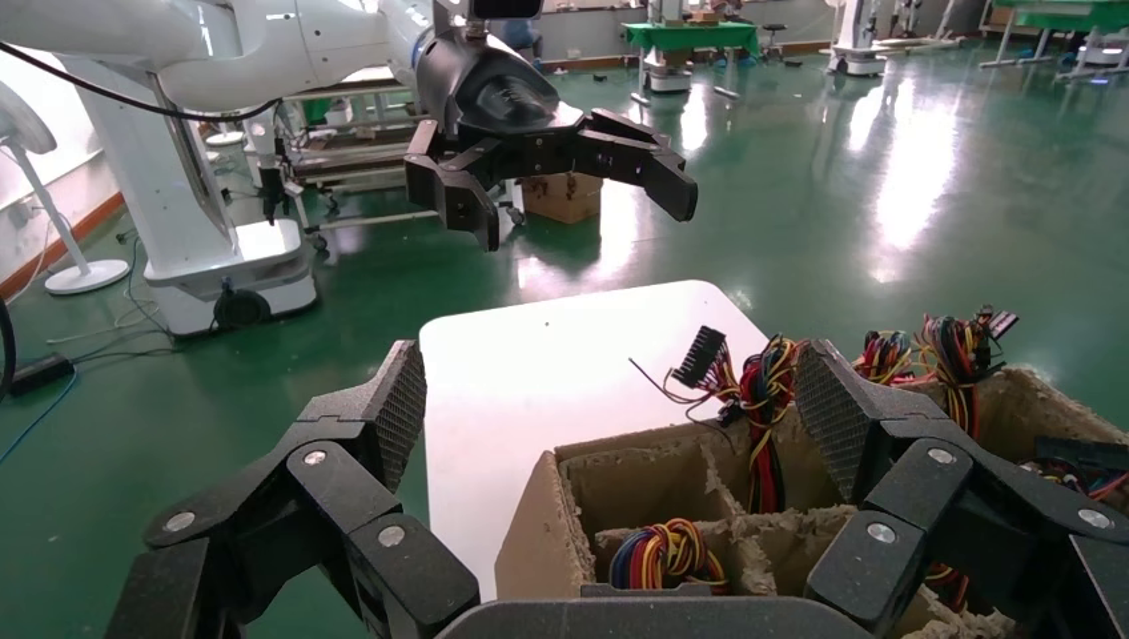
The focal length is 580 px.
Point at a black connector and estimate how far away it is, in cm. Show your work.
Position in the image: (707, 345)
Opposite edges: (683, 384), (716, 331)
Span in pixels = √((716 − 683)² + (384 − 331)²) = 62 px
Actual span ≈ 4.9 cm
Distance = focal length × actual span / span in pixels = 580 × 4.9 / 62 = 45.8 cm
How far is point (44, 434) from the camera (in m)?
1.80
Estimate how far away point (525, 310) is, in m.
1.07
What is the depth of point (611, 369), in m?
0.90
